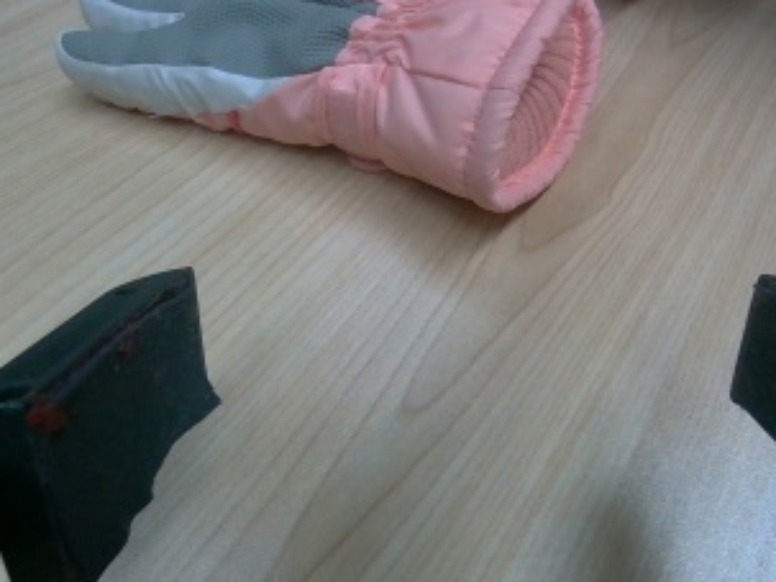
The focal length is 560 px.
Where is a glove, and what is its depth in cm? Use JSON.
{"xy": [411, 65], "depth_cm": 15.1}
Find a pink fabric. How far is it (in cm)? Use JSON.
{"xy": [452, 98], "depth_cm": 14.3}
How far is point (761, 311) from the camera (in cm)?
8.3
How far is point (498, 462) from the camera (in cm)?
12.1
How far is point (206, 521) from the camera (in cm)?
11.6
